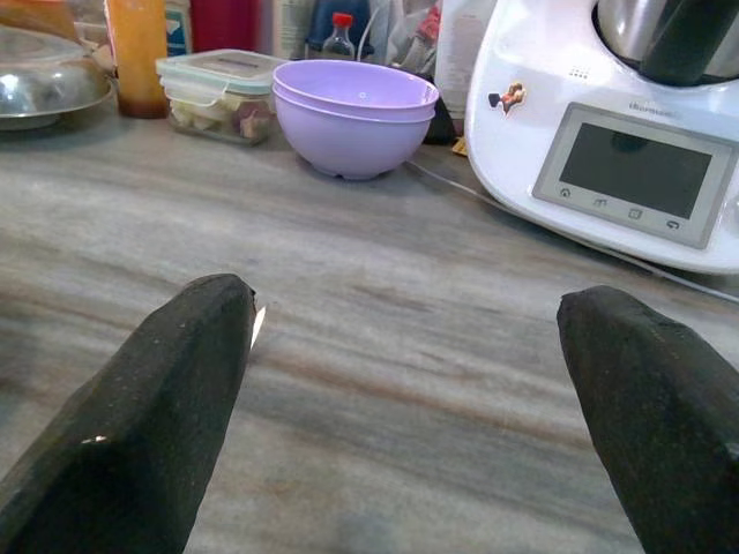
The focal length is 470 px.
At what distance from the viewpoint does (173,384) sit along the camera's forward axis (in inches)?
2.51

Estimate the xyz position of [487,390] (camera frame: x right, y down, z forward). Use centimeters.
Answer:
(5.0, 5.2, 19.6)

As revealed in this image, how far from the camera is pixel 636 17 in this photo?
1.117 ft

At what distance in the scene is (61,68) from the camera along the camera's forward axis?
1.262 feet

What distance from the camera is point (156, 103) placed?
44.4 cm

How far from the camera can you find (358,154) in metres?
0.379

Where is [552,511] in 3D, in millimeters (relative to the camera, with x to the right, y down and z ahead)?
(61, 81, 154)

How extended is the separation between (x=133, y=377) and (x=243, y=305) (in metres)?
0.033

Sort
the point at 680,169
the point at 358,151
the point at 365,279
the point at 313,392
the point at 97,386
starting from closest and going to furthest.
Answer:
the point at 97,386, the point at 313,392, the point at 365,279, the point at 680,169, the point at 358,151

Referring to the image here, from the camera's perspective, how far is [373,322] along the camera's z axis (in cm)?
22.4

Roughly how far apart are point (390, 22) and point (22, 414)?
0.560m

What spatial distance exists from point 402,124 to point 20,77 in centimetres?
29.5

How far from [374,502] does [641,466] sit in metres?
0.098

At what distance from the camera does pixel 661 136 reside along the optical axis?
12.66 inches

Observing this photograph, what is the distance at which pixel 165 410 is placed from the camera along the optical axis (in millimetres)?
62

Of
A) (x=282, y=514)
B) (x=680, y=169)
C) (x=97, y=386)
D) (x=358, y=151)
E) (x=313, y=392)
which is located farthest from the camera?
(x=358, y=151)

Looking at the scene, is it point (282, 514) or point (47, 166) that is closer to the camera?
point (282, 514)

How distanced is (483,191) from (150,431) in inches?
13.99

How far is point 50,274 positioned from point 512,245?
0.864 feet

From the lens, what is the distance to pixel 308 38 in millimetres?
597

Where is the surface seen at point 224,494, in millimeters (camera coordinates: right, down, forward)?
(-45, 70, 143)

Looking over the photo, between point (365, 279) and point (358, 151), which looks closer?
point (365, 279)
